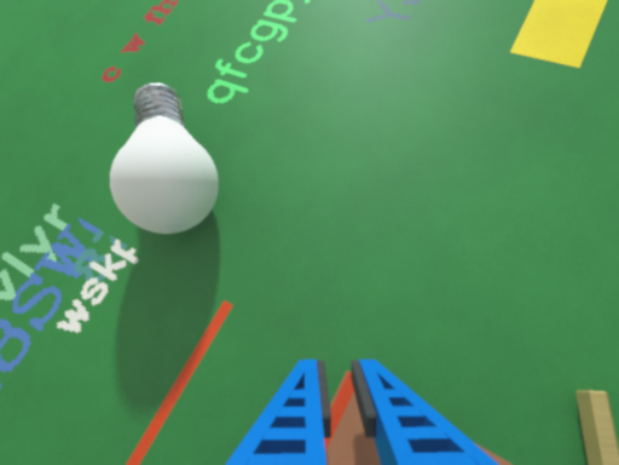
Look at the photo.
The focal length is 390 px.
<question>Need to know the nearer one: the bulb at (162, 167) or point (67, 159). Reply in plain English.</question>
<answer>Should be the bulb at (162, 167).</answer>
<question>Need to know the nearer one: point (110, 68) or point (327, 222). Reply in plain English.</question>
<answer>Should be point (327, 222).</answer>
<question>Need to know the nearer one: point (44, 263) or point (439, 247). Reply in plain English.</question>
<answer>Should be point (439, 247).</answer>
<question>How far from the camera would you say point (468, 135) is? No need to be exact. Reply in plain English.</question>
<answer>13 centimetres.</answer>
<question>Please report the distance between the lens and point (421, 162). No need to be exact. Reply in plain English.</question>
<answer>I'd estimate 13 centimetres.</answer>
<question>Please give distance of point (327, 222) from the bulb at (162, 167). No need to be exact. Reply in plain English.</question>
<answer>Around 5 centimetres.</answer>
<question>Measure point (439, 247) to point (67, 159), straight line. No need to be exact. Reply in plain English.</question>
<answer>Estimated: 15 centimetres.</answer>
<question>What distance is there between point (110, 68) and point (468, 135)? No need to be exact. Reply in plain English.</question>
<answer>16 centimetres</answer>
